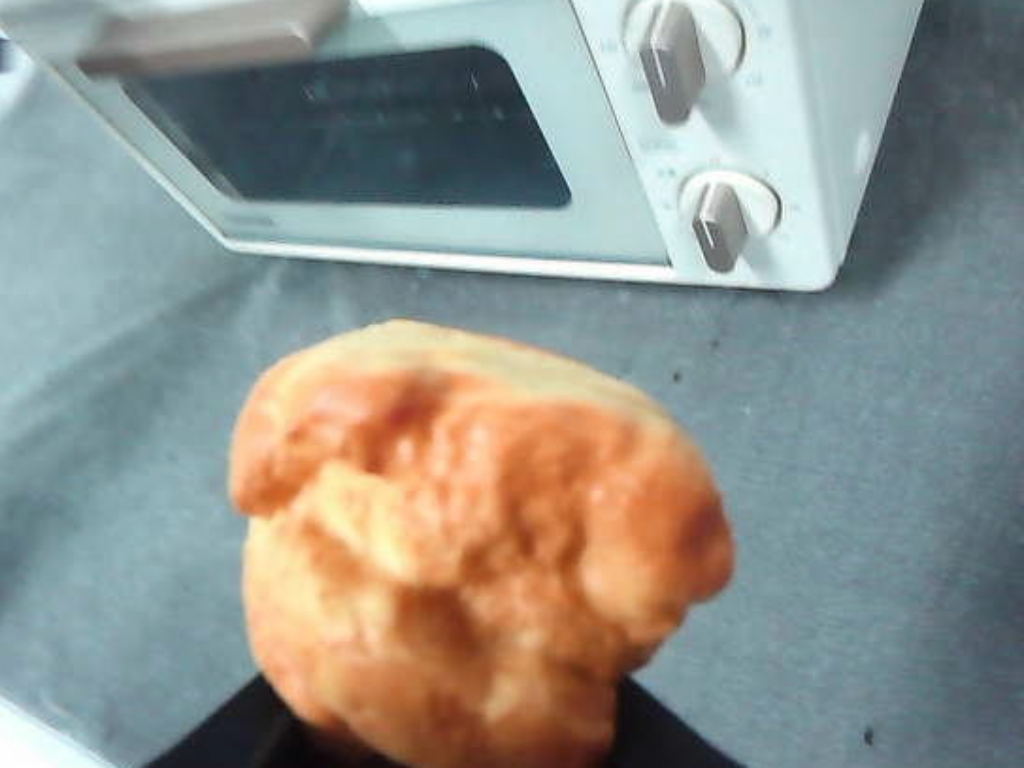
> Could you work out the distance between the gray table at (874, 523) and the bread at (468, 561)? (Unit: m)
0.289 metres
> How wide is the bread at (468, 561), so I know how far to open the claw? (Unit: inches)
1.9 inches
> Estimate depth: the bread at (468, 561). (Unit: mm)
77 millimetres
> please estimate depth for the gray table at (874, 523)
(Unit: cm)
31.8 centimetres
